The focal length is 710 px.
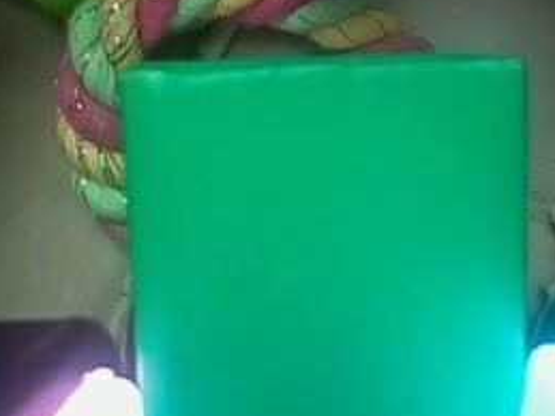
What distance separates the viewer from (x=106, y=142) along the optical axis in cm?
15.6

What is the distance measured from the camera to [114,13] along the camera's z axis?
146 mm

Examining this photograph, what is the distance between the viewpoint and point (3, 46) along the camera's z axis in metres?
0.184

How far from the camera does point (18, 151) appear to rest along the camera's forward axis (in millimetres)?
186

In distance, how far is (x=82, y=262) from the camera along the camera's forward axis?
0.187 m

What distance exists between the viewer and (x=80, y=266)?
7.37 inches

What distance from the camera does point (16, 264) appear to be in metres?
0.186

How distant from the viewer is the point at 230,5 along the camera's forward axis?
0.151 metres
